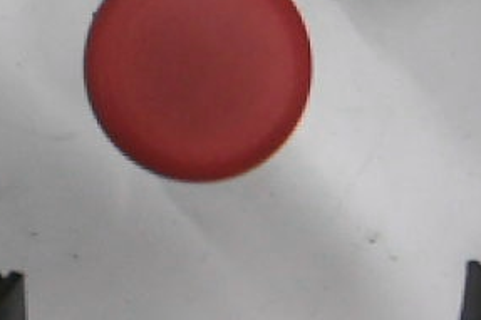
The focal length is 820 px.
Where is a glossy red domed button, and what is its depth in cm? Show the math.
Location: (196, 42)
Edge pixels: (86, 66), (310, 66)
Size in pixels = 310 - 86 = 224 px
Real size: about 3.8 cm
Distance = focal length * real size / size in pixels = 820 * 3.8 / 224 = 13.9 cm
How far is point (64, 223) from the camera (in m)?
0.21
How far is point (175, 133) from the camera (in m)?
0.14
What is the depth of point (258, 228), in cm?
21.7
